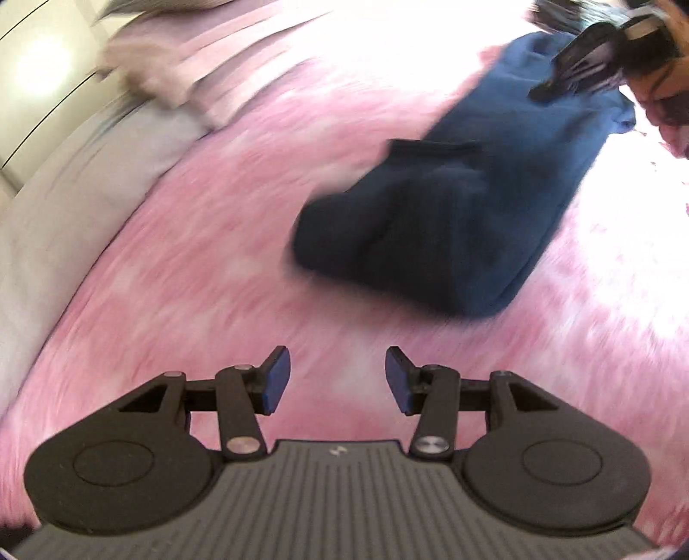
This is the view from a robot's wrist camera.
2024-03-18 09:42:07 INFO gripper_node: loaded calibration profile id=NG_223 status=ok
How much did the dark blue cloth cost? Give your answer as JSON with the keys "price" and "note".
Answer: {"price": null, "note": "I can't tell the price from the photo."}
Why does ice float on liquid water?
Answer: Ice floats because it is less dense than liquid water.
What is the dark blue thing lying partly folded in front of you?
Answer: It is a piece of dark blue cloth, possibly a garment or a towel.
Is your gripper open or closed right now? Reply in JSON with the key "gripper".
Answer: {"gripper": "open"}
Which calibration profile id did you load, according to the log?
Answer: Profile NG_223.
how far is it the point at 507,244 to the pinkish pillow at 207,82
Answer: 51.1 cm.
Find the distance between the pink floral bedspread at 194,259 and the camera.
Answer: 33.7 cm.
